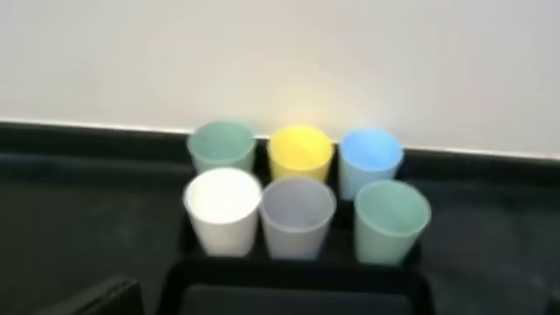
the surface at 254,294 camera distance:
44.0 cm
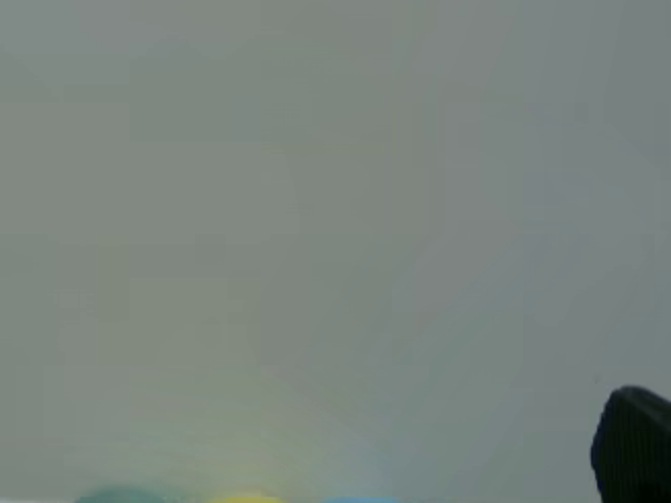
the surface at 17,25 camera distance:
41.1 cm
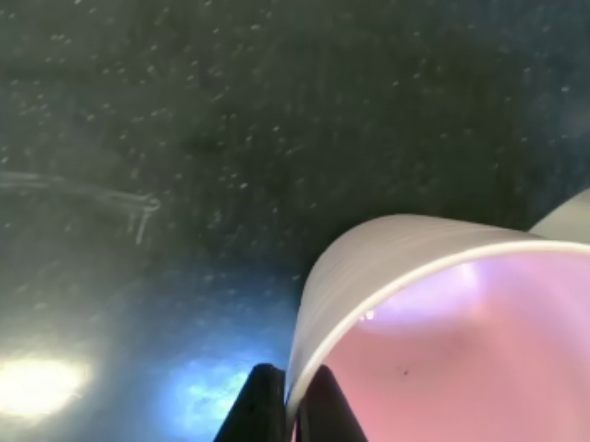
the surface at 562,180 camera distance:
17.7 cm
